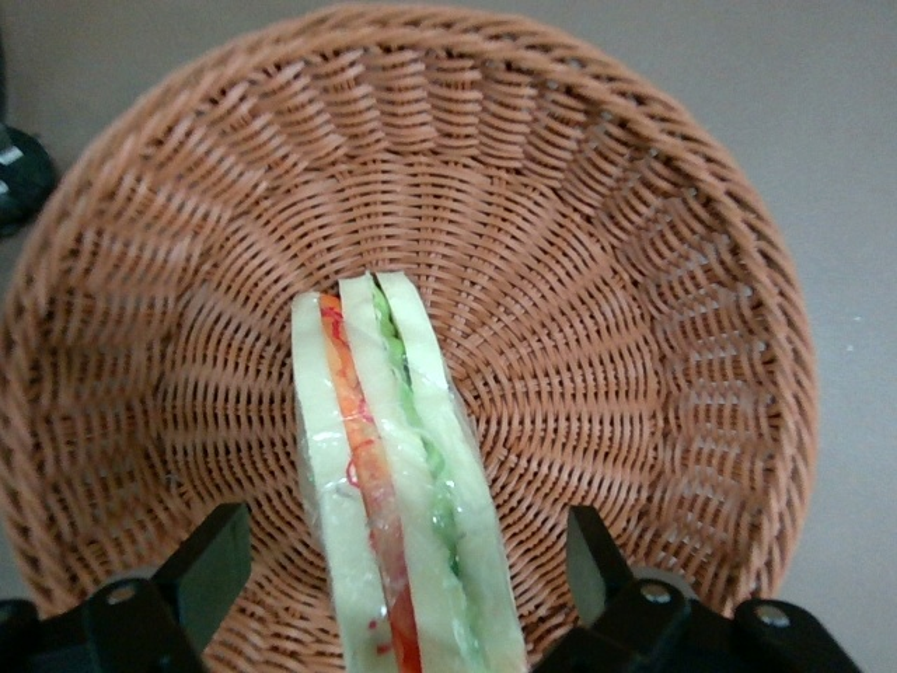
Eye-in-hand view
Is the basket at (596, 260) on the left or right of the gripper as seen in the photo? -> Right
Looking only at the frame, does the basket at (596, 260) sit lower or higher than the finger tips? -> Higher
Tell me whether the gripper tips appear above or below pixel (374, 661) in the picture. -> Above
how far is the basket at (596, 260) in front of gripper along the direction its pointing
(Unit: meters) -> 0.082 m
